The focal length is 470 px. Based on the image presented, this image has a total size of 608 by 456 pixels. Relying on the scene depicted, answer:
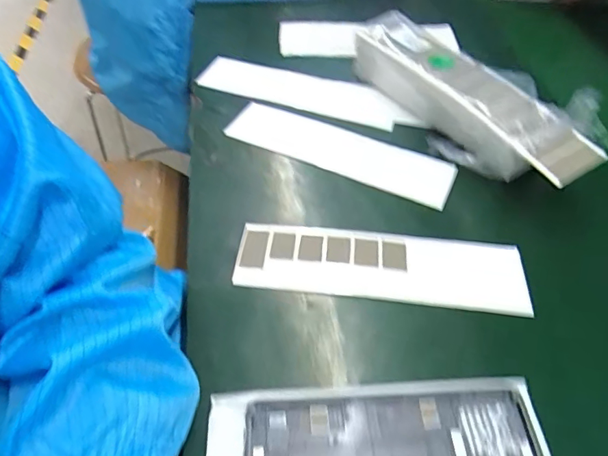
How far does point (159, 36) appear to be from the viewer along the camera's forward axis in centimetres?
81.7

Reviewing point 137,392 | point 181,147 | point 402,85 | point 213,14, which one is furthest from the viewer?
point 181,147

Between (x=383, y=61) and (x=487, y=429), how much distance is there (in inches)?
14.17

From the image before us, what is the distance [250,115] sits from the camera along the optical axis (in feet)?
1.609

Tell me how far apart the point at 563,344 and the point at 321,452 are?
0.188m

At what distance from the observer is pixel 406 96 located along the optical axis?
49.3cm

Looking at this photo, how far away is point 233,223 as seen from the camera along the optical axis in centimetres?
38.8

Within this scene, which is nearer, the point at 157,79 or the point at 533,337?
the point at 533,337

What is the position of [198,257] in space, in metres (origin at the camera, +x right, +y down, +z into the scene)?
(-0.081, 0.023, 0.364)

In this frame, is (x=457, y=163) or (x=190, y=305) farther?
(x=457, y=163)

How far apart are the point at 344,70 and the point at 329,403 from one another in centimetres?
39.1

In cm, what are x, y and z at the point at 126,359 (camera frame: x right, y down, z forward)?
(-9.3, 6.9, 24.9)

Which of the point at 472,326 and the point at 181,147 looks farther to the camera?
the point at 181,147

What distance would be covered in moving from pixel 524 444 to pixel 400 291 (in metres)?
0.121

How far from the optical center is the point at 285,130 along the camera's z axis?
473mm

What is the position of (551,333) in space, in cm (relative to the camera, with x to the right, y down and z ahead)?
(17.4, 7.4, 33.2)

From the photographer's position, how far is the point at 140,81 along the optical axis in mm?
901

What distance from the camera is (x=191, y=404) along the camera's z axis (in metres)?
0.268

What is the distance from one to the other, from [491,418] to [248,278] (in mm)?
185

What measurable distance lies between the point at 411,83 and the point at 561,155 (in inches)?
6.35

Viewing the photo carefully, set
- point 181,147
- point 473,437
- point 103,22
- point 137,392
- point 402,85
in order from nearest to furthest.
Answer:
point 137,392, point 473,437, point 402,85, point 103,22, point 181,147

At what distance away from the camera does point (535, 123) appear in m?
0.399

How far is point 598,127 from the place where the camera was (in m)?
0.440
